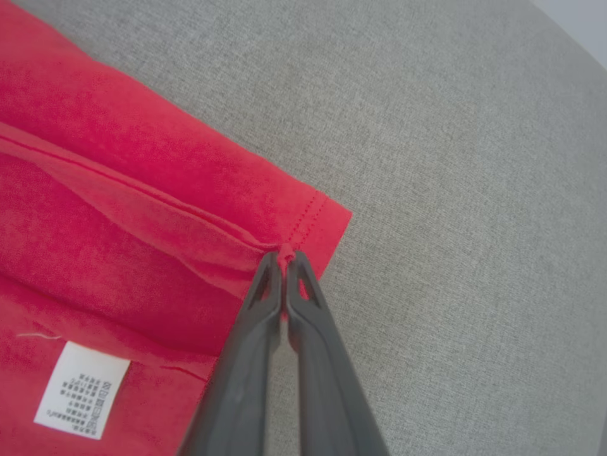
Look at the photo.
1. Say whether pixel 362,151 is located less than 33 cm from the camera that shot this.
Yes.
2. Say whether pixel 391,157 is located less than 40 cm from the camera that shot this.
Yes.
3. Say whether pixel 16,189 is located less than 30 cm from the camera that shot this.
Yes.
4. Say whether pixel 380,40 is located less than 10 cm from the camera that shot this.
No.
5. Say whether pixel 570,282 is located less than 9 cm from the camera that shot this.
No.
